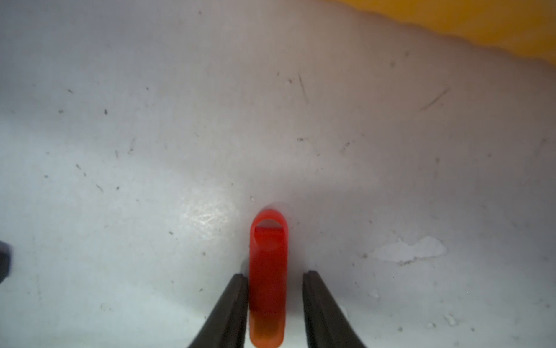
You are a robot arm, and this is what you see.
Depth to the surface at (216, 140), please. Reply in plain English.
The surface at (216, 140) is at a depth of 8.7 centimeters.
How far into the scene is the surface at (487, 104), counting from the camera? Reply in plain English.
The surface at (487, 104) is at a depth of 8.3 centimeters.
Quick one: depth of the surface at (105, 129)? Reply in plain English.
The surface at (105, 129) has a depth from the camera of 8.7 centimeters.
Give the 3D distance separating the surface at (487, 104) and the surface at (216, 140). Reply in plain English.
As the crow flies, the surface at (487, 104) to the surface at (216, 140) is 11.4 centimeters.
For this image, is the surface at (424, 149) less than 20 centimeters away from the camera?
yep
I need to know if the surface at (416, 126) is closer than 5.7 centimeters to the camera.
nope
